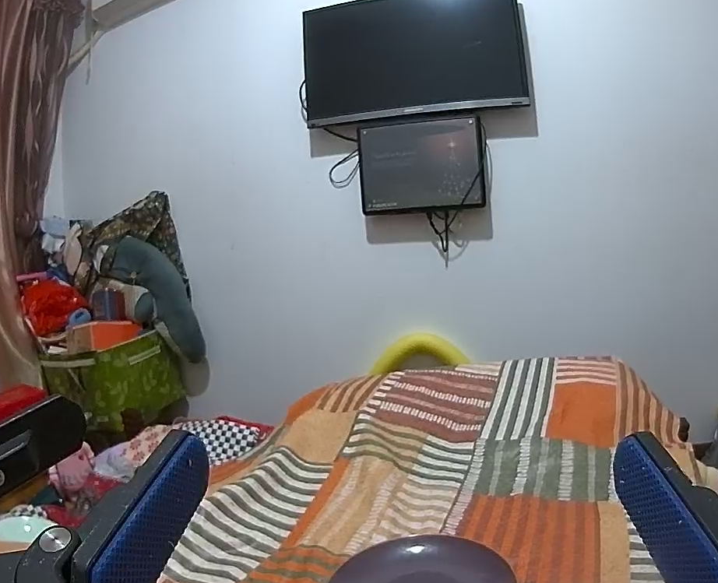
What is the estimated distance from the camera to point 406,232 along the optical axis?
5.112 feet

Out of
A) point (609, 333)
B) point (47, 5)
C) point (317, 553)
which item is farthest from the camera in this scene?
point (47, 5)

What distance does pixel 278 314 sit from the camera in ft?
5.73

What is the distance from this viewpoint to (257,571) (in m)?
0.47

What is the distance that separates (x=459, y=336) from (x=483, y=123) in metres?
0.70

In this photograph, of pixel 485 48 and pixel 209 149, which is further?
pixel 209 149

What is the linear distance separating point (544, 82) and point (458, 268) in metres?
0.68

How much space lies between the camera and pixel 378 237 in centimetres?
159.0

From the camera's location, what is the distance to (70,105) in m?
1.93

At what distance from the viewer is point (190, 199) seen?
1.78 m

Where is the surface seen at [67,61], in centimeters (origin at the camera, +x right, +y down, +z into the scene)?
(-145.7, -111.9, 184.7)

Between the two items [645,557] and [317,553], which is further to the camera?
[317,553]

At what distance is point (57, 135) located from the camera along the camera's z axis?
1954 millimetres

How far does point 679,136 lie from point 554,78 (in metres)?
0.45

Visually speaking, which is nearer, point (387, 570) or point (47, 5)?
point (387, 570)

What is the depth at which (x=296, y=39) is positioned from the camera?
1560 mm

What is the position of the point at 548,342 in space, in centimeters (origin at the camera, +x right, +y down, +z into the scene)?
(61.4, 16.7, 147.6)

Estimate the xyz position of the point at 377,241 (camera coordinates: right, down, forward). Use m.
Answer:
(0.059, -0.165, 1.592)

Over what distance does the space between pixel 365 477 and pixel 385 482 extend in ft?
0.11

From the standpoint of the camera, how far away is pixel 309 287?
5.548ft

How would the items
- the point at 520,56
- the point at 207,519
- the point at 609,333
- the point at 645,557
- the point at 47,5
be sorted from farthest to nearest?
the point at 47,5
the point at 609,333
the point at 520,56
the point at 207,519
the point at 645,557

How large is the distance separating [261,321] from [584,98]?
1.37m

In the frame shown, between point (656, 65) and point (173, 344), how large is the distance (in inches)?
78.13
